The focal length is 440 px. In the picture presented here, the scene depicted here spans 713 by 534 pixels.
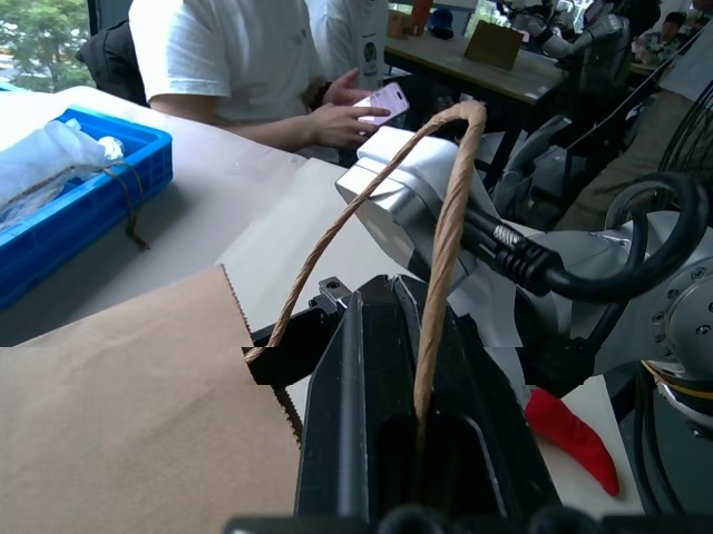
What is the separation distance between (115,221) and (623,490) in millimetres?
485

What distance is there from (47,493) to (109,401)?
0.099ft

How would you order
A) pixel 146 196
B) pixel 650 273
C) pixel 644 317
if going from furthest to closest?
pixel 146 196
pixel 644 317
pixel 650 273

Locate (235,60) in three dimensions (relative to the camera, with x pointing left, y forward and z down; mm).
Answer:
(216, 789, -382)

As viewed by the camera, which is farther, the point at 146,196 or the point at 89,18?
the point at 89,18

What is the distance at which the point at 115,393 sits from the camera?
14.9cm

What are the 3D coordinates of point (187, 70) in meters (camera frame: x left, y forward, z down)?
(0.276, 0.716, -0.330)

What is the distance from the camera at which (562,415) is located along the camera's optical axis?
12.58 inches

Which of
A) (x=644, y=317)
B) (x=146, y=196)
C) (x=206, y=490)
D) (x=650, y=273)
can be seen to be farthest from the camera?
(x=146, y=196)

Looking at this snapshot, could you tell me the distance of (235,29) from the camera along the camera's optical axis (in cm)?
76.9

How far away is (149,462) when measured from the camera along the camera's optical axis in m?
0.131

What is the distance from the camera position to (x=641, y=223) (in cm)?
18.1

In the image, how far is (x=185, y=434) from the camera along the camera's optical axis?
0.137 m

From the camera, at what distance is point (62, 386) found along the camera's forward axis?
153 mm

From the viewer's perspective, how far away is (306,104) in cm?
95.7

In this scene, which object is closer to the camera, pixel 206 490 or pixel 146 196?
pixel 206 490

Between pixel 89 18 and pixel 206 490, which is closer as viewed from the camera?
pixel 206 490

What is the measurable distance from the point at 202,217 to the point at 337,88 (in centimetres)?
55.2

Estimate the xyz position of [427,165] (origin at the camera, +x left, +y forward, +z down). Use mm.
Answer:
(-19, 114, -27)

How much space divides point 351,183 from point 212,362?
7.9 centimetres

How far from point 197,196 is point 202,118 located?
1.051ft

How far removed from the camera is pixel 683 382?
0.216 metres

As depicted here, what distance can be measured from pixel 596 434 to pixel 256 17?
0.827 m
